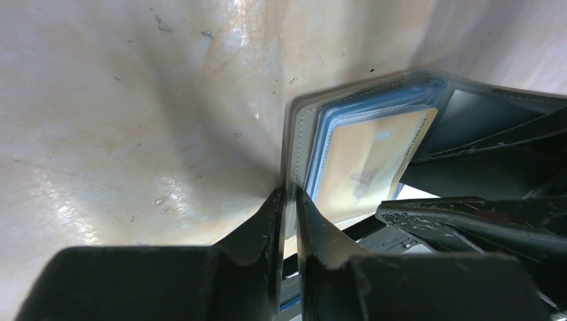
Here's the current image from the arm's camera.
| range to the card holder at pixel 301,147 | 13.0 cm |
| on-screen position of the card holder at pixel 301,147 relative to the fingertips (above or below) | above |
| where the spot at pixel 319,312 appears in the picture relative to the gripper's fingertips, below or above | below |
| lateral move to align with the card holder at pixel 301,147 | 0.6 cm right |
